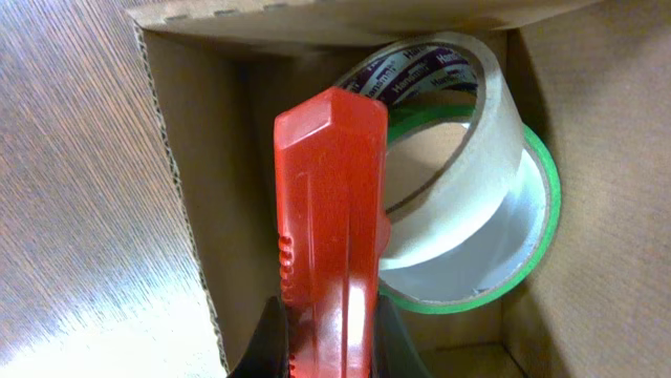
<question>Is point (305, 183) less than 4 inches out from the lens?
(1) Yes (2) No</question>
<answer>1</answer>
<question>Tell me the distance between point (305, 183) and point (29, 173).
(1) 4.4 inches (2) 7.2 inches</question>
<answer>2</answer>
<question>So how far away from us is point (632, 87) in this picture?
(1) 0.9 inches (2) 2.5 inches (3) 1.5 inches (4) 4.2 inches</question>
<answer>4</answer>
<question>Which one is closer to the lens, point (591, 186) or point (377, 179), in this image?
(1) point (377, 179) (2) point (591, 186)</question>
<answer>1</answer>
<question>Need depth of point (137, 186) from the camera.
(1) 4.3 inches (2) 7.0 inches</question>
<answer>2</answer>
